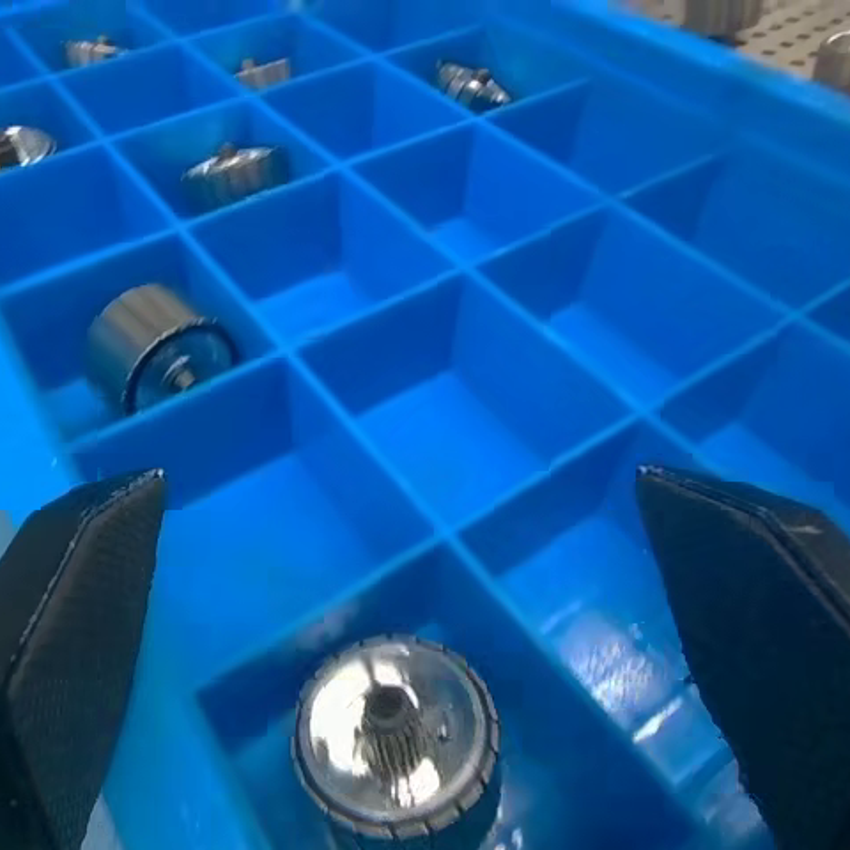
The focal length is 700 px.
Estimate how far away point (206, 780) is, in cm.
8.7
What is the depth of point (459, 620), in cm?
13.9
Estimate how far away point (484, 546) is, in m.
0.14
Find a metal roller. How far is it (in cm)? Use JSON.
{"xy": [153, 346], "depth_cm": 16.7}
